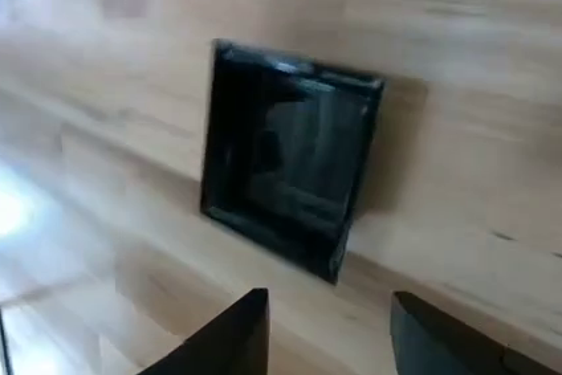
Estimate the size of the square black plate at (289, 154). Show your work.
Real size ≈ 6.7 cm
Edge pixels: (256, 243), (301, 57)
Size in pixels = √((301 - 256)² + (243 - 57)²) = 191 px
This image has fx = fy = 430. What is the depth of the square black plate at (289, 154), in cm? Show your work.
Distance = focal length × real size / size in pixels = 430 × 6.7 / 191 = 15.1 cm
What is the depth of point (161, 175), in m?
0.201
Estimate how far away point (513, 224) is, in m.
0.115
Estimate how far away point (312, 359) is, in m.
0.173
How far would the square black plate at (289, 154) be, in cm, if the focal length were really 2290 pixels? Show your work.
Distance = focal length × real size / size in pixels = 2290 × 6.7 / 191 = 80.3 cm
